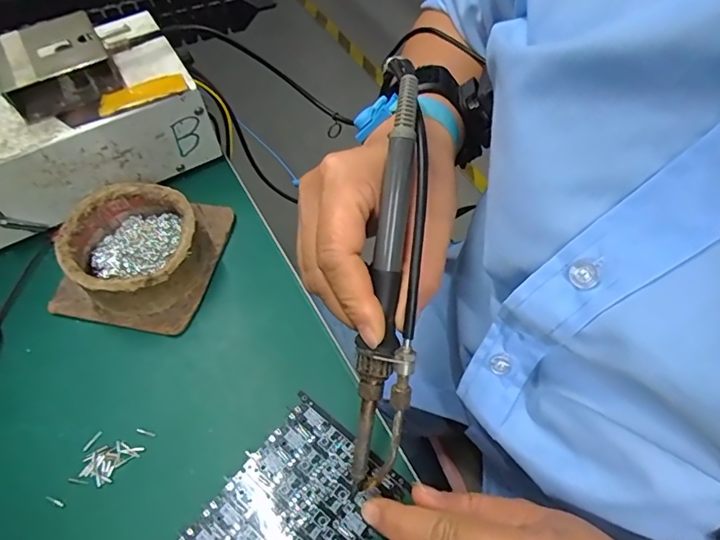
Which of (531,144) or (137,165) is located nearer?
(531,144)

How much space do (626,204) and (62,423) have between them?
0.309m

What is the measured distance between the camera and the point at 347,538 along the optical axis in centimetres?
24.2

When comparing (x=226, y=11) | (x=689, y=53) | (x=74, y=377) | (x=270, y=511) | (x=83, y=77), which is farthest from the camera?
(x=226, y=11)

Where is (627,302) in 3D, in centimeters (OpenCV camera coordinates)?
(10.2, 1.3, 18.4)

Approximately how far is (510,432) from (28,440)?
272 mm

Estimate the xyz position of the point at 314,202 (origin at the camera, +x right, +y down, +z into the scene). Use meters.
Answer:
(-0.023, -0.033, 0.237)

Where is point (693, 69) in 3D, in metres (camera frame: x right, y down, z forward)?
(0.116, -0.070, 0.169)

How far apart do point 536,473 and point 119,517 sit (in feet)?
0.739

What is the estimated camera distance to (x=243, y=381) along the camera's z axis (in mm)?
289

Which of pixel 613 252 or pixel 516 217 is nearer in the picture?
pixel 613 252

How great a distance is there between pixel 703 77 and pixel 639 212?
49 mm

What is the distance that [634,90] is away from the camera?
181 mm

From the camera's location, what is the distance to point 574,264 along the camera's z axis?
0.199 metres

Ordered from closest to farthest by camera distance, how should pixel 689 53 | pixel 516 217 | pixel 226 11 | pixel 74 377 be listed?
pixel 689 53 → pixel 516 217 → pixel 74 377 → pixel 226 11

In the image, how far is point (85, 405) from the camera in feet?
0.930

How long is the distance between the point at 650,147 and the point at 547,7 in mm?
81

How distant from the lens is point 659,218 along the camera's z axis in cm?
17.9

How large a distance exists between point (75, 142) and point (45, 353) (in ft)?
0.445

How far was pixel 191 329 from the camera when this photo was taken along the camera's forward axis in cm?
30.7

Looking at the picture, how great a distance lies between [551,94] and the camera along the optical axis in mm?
200

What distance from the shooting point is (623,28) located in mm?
184

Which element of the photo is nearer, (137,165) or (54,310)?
(54,310)
